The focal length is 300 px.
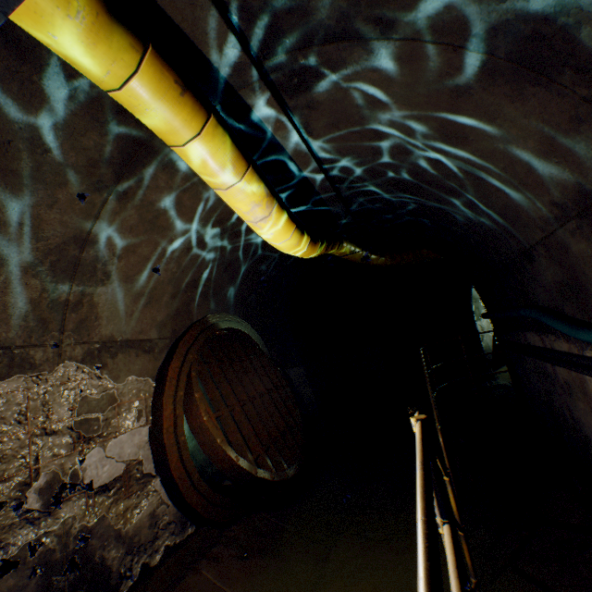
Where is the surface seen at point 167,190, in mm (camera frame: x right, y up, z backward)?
(-1365, 1129, -3154)

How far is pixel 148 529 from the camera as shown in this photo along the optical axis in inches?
130

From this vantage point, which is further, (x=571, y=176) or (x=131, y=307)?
(x=131, y=307)

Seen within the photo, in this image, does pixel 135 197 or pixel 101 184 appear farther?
pixel 135 197

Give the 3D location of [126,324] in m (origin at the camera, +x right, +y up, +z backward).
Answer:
(-2.00, -0.33, -3.49)

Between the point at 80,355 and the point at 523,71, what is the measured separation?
13.5ft

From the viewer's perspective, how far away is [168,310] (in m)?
4.05

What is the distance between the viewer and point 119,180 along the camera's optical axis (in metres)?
2.75

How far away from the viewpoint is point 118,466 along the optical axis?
125 inches

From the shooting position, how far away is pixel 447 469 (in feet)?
10.2

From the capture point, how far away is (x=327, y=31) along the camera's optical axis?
6.32 ft

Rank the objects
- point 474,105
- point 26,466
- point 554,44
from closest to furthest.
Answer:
point 554,44 → point 474,105 → point 26,466

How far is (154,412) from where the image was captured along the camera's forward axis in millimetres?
3629

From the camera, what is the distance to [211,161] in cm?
219

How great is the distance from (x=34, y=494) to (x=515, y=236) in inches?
198

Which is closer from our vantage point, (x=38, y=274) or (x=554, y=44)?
(x=554, y=44)

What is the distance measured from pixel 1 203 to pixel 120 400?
2204 mm

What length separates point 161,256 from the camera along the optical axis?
3658 mm

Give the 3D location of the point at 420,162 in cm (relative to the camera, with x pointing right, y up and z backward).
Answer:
(131, 141, -312)

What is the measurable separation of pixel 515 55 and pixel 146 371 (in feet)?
14.2

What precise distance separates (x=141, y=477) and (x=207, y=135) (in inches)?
143

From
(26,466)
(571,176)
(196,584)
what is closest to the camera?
(571,176)

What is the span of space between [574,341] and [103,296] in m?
4.71
